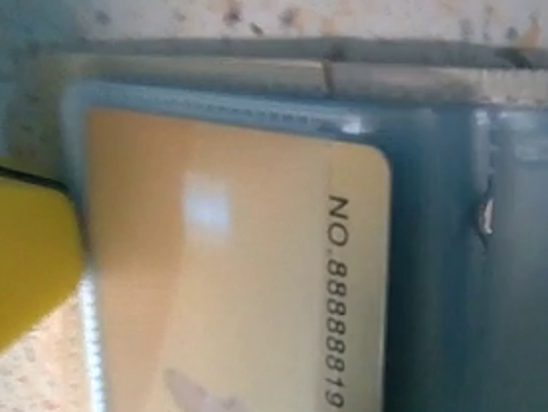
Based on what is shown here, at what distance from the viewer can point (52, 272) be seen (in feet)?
0.376

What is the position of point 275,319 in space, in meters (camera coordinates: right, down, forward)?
(0.000, 0.014, 0.097)

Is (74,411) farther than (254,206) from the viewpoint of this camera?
Yes

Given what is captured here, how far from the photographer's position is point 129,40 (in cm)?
11.8

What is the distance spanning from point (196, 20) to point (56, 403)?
8.4cm

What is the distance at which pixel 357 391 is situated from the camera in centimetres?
8.9

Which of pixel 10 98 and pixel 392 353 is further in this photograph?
pixel 10 98

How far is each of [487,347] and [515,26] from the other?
3.5cm

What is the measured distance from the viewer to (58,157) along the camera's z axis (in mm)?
134

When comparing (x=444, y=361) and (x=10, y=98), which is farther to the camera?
(x=10, y=98)

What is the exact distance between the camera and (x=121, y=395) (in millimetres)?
122

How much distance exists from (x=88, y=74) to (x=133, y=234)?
0.095 feet

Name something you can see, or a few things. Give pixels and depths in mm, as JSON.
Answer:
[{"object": "tan credit card", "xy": [230, 311], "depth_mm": 102}]

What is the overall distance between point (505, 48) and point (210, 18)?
0.139ft

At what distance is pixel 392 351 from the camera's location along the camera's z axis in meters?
0.090

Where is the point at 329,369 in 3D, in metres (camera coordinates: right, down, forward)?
(0.007, 0.020, 0.092)

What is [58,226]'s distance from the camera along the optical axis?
0.115 meters

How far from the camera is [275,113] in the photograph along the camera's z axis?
9.5cm
